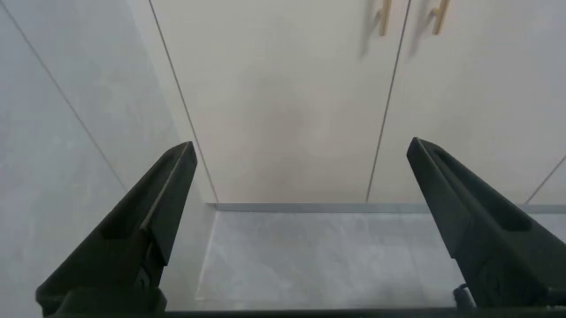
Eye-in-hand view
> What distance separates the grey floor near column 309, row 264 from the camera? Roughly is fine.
74 cm
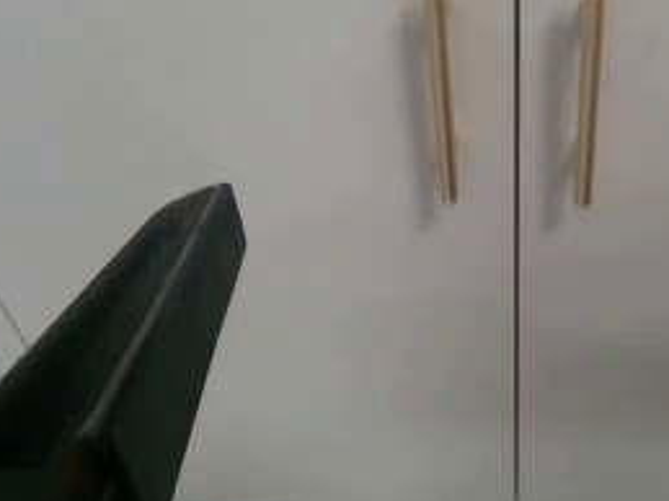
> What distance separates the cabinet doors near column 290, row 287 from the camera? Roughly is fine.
59 cm
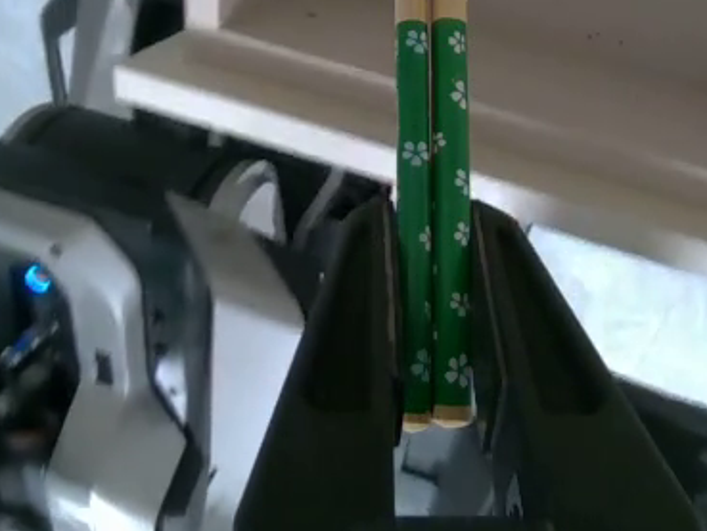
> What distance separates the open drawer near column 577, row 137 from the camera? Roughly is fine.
28 cm
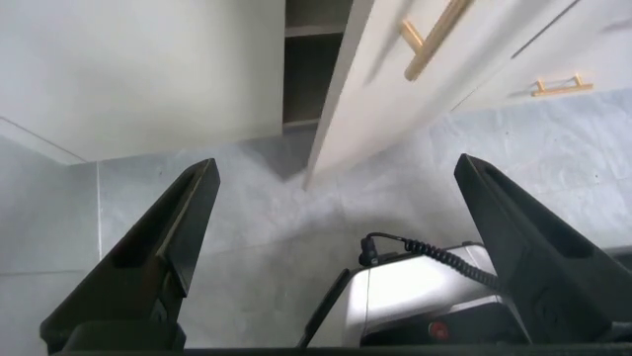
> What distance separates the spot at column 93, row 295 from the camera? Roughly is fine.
8 cm
